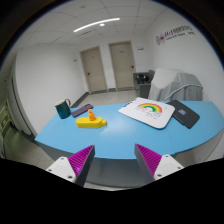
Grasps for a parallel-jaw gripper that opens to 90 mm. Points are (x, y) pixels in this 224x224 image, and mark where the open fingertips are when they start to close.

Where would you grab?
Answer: [[86, 116], [96, 115]]

